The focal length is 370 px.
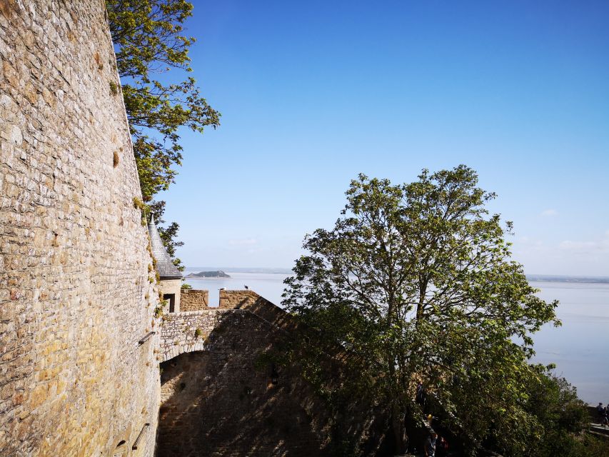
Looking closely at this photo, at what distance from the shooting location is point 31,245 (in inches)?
147

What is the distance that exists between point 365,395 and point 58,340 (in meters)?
11.8

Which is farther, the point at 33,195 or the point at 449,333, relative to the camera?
the point at 449,333

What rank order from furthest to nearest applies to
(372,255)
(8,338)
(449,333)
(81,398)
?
(372,255), (449,333), (81,398), (8,338)

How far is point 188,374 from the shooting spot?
1430 centimetres

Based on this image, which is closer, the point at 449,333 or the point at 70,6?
the point at 70,6

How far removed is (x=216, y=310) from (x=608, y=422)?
21.6 metres

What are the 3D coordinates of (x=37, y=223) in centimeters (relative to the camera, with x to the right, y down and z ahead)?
(-279, -6, 386)

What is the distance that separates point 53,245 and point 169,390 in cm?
1169

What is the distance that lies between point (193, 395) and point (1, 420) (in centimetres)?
1201

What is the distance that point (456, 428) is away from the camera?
13.3 meters

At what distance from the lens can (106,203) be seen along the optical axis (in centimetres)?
609

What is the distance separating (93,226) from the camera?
5.53 meters

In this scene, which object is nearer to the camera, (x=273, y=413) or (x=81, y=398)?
(x=81, y=398)

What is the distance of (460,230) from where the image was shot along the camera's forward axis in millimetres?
13906

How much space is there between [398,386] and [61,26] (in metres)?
12.8

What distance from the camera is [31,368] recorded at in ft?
12.6

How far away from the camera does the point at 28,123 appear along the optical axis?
12.0ft

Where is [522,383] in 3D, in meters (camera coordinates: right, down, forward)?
(7.52, 5.35, 12.70)

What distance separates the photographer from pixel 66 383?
464 centimetres

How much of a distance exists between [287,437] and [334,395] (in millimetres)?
2540

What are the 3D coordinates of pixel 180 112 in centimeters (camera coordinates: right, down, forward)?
(-439, -412, 1310)

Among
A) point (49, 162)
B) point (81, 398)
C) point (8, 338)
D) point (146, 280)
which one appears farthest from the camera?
point (146, 280)
